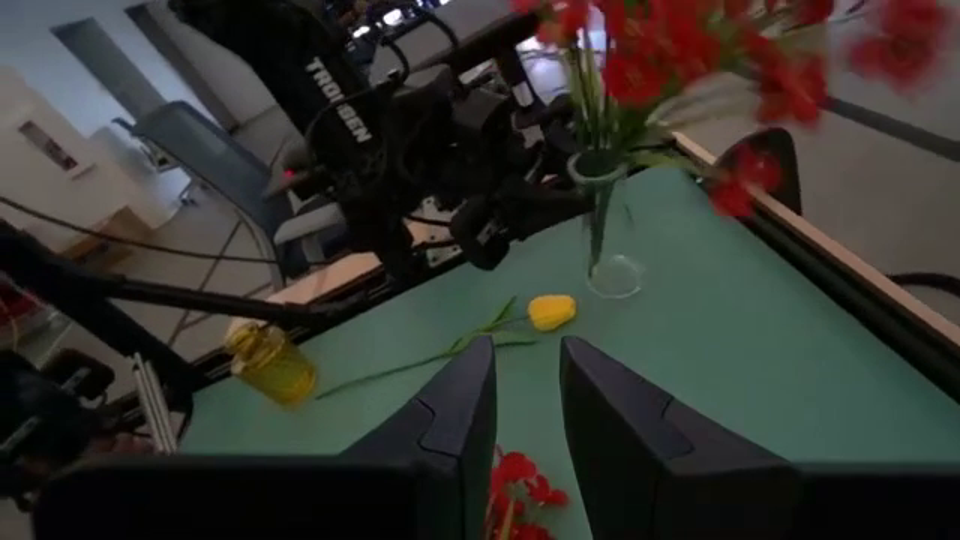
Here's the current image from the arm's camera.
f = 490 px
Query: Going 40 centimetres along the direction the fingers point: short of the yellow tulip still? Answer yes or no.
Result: no
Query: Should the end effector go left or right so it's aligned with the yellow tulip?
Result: right
